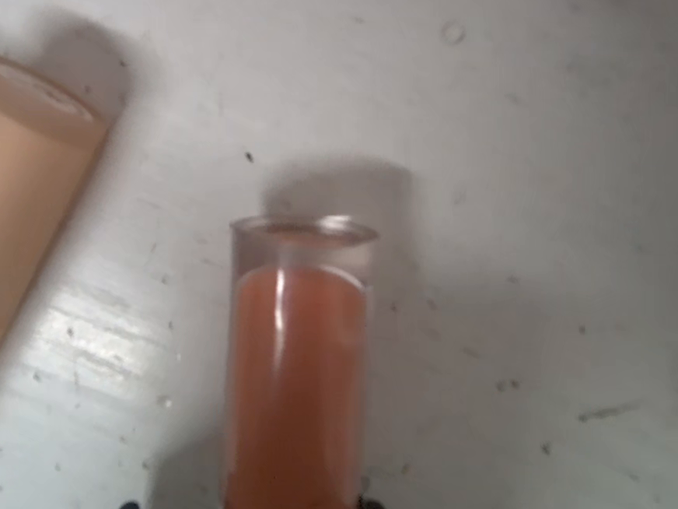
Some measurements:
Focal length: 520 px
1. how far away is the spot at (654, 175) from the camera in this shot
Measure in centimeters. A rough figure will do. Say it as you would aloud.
Nine centimetres.
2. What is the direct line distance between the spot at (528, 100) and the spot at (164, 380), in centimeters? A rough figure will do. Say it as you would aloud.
Eight centimetres.
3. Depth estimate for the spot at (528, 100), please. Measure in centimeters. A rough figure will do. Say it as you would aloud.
Nine centimetres.
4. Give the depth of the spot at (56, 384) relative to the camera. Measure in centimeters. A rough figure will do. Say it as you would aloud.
Nine centimetres.
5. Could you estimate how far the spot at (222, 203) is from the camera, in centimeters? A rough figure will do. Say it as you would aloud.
Nine centimetres.
